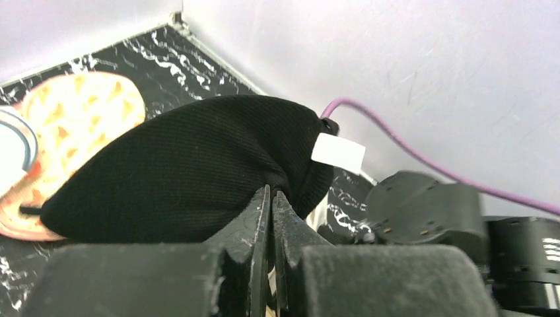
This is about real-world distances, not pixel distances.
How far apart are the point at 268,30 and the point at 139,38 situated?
0.312 metres

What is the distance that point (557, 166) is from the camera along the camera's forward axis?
420 mm

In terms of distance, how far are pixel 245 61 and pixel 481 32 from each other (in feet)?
1.564

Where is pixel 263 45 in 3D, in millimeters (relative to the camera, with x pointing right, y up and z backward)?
(-26, 258, -636)

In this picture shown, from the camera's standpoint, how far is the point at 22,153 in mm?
400

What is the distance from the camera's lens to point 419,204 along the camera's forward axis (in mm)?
185

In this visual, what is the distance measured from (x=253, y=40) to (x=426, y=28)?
36.4 cm

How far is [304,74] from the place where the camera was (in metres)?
0.608

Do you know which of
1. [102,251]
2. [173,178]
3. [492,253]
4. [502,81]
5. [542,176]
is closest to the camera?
[102,251]

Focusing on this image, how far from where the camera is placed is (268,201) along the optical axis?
12.6 centimetres

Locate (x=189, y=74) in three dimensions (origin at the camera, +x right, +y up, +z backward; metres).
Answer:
(-0.192, 0.195, -0.645)

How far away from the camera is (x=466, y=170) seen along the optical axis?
20.16 inches

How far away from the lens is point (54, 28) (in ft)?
1.801

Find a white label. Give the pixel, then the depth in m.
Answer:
(337, 150), 0.161 m

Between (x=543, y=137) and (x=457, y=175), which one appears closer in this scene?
(x=543, y=137)

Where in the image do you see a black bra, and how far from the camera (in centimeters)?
(185,165), 14.9 centimeters

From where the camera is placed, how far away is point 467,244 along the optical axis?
0.169m

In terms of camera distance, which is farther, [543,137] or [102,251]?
[543,137]

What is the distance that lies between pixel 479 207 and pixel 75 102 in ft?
1.959
